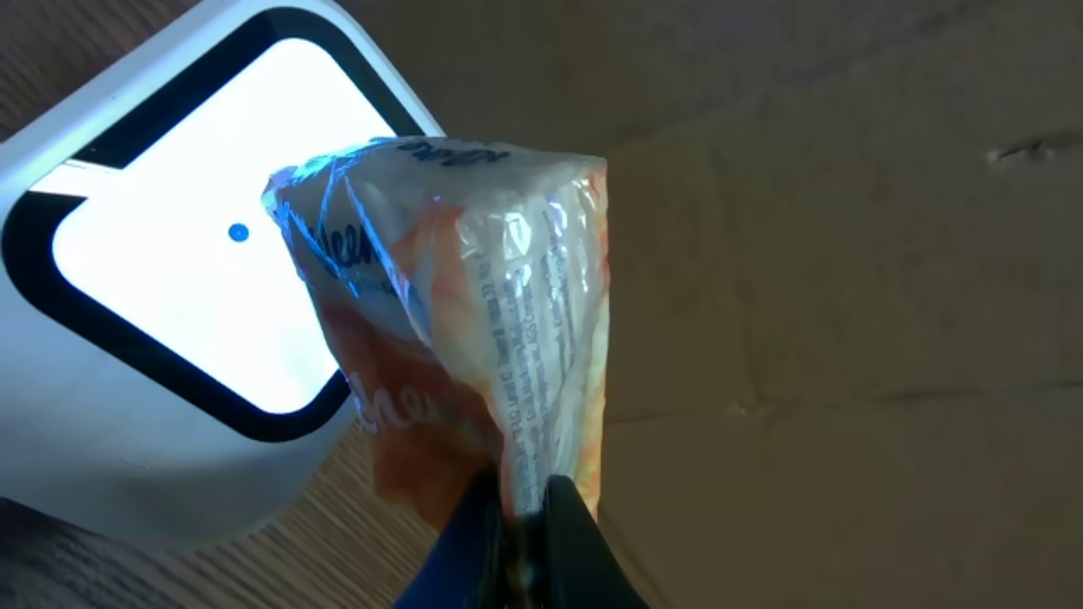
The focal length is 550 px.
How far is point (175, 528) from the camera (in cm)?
11.9
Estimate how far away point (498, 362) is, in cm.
7.5
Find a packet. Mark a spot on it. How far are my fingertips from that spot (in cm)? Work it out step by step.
Where the fingertips would meet: pixel (535, 503), depth ~ 9.5 cm
Packet: pixel (445, 235), depth ~ 7.0 cm
Ahead = object depth - fingertip depth = 7.0 - 9.5 = -2.5 cm
Right of the fingertips ~ -1.1 cm
Down from the fingertips ~ -4.3 cm
Distance = sqrt(ahead**2 + right**2 + down**2) = sqrt((-2.5)**2 + (-1.1)**2 + (-4.3)**2) = 5.1 cm
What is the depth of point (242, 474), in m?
0.120
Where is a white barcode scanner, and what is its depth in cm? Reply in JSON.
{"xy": [178, 411], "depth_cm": 11.0}
